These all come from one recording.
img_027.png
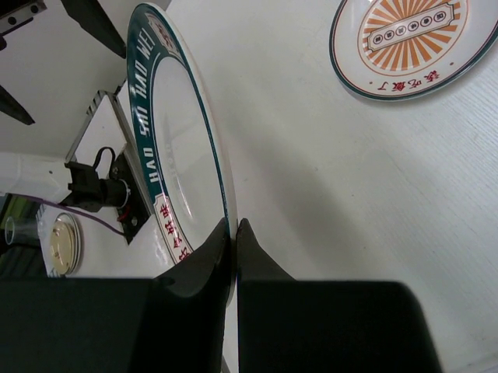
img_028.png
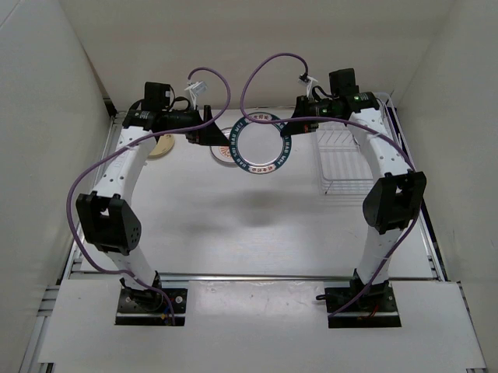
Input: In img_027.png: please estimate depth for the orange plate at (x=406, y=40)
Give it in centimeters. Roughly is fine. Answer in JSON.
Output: {"answer_cm": 34}
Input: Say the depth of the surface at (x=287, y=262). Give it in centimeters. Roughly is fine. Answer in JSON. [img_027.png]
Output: {"answer_cm": 43}
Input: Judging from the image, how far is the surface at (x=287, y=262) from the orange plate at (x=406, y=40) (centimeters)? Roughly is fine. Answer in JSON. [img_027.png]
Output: {"answer_cm": 31}
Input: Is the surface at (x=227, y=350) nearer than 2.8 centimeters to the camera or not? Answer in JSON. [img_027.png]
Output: {"answer": false}
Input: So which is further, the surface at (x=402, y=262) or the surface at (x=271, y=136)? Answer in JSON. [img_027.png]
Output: {"answer": "surface at (x=271, y=136)"}
